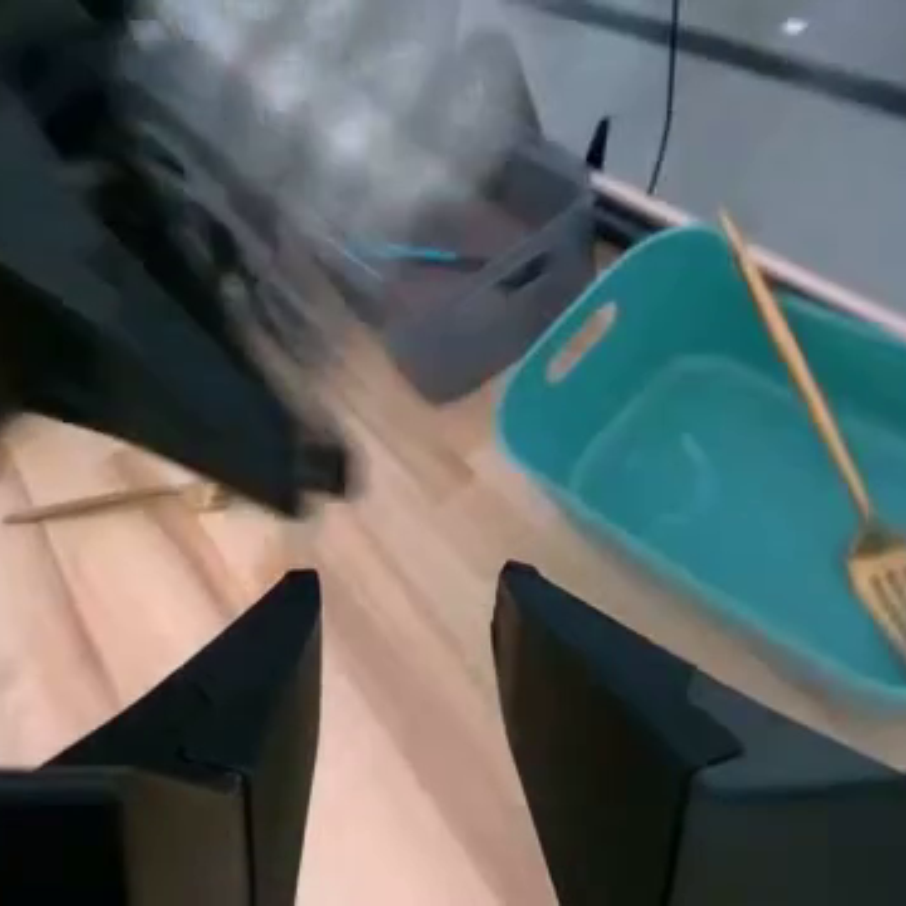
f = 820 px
Which way does the gold fork at 889,575 have to go in the picture to reach the teal bin at 660,431? Up or down? -> Up
From the camera's view, to reach the gold fork at 889,575, which way must the teal bin at 660,431 travel horizontally? -> Right
